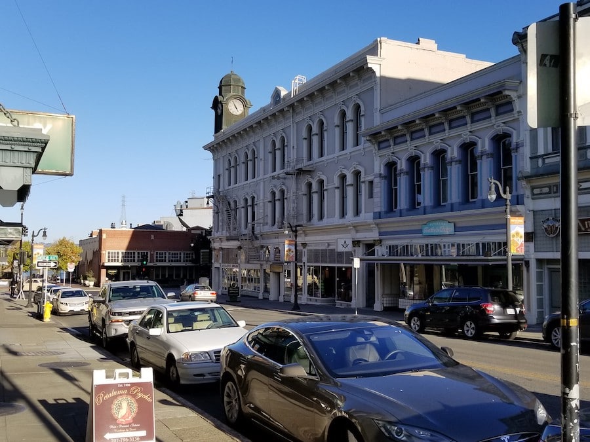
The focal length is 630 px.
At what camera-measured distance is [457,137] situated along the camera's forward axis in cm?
2797

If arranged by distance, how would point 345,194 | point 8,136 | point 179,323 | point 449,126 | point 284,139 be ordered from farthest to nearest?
point 284,139, point 345,194, point 449,126, point 179,323, point 8,136

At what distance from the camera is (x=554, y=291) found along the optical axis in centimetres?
2356

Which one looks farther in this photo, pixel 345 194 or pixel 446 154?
pixel 345 194

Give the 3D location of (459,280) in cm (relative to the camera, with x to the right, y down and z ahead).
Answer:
(731, 265, 2788)

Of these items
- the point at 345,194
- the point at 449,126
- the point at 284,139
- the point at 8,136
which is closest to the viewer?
the point at 8,136

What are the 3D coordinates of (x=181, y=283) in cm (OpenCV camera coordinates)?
(-1434, 790, 7944)

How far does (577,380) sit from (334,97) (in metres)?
34.8

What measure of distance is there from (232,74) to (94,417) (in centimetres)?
5274

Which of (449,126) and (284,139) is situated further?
(284,139)

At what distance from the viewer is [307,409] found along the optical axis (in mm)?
6449

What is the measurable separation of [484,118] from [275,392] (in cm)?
2189

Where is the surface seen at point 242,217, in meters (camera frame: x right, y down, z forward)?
(-4.26, -0.27, 51.19)

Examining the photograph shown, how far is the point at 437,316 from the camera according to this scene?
21.0 meters

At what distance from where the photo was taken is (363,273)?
114 ft

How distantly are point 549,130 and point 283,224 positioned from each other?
22.4 meters

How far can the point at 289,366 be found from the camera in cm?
664

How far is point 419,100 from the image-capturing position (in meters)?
30.7

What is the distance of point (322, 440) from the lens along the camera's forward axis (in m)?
6.10

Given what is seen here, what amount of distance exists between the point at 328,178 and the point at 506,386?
31948 mm

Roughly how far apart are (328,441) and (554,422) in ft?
6.95

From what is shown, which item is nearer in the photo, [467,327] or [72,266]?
[467,327]

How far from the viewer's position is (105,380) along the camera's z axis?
21.7 ft
